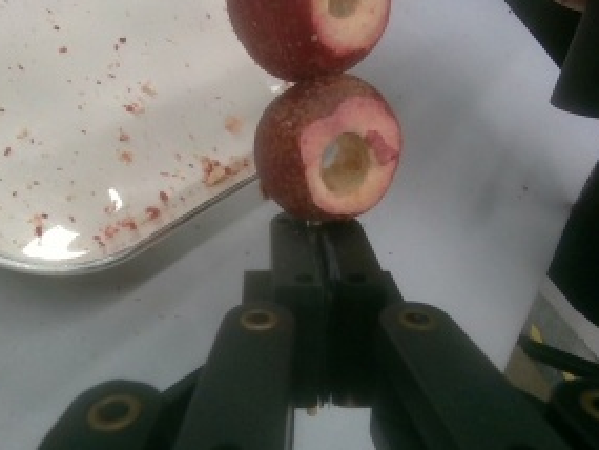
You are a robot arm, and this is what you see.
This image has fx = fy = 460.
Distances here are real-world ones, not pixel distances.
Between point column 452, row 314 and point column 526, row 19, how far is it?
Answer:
35.5 centimetres
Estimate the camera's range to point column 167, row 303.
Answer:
12.3 centimetres
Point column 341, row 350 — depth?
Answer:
7.9 centimetres
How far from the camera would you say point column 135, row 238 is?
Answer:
12.3 centimetres
